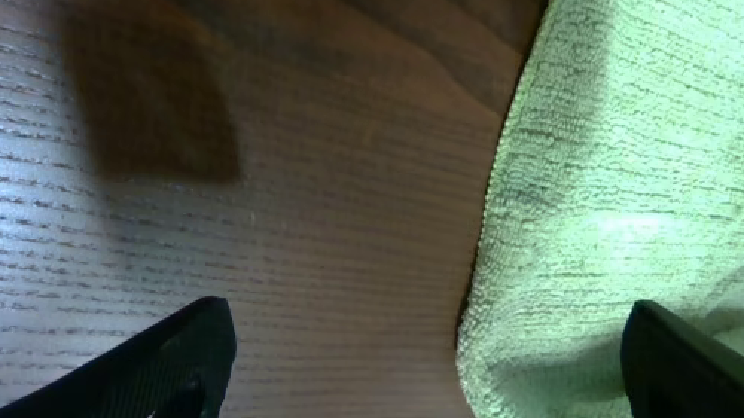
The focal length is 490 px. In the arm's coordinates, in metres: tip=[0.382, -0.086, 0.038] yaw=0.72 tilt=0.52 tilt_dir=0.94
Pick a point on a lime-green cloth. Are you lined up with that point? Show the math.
Lime-green cloth: at (695, 155)
Going straight down, the gripper lands at: (334, 221)
Offset right in the image ≈ 0.153 m
Offset up in the image ≈ -0.003 m
Image right, in the arm's axes = (cos(yaw), sin(yaw)) = (cos(0.72), sin(0.72)) = (0.752, 0.659)
Image up, in the arm's axes = (-sin(yaw), cos(yaw)) = (-0.659, 0.752)
Move = offset right × image right + offset up × image up = 0.153 × (0.752, 0.659) + (-0.003) × (-0.659, 0.752) = (0.117, 0.099) m
New position = tip + move = (0.382, -0.086) + (0.117, 0.099) = (0.499, 0.013) m
Length of the move = √(0.117² + 0.099²) = 0.153 m
Lined up (within 0.02 m)? 0.153 ≥ 0.02, so no
